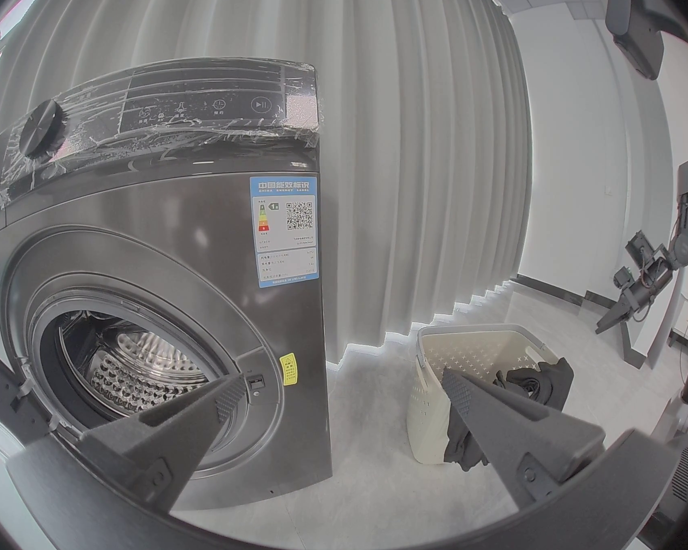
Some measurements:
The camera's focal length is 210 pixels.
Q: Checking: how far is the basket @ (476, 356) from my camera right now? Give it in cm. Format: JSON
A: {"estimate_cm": 59.7}
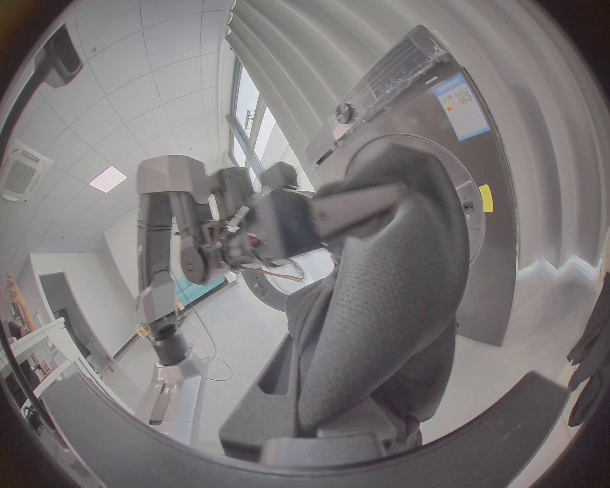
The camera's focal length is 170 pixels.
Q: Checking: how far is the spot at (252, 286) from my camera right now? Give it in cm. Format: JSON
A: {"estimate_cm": 56.4}
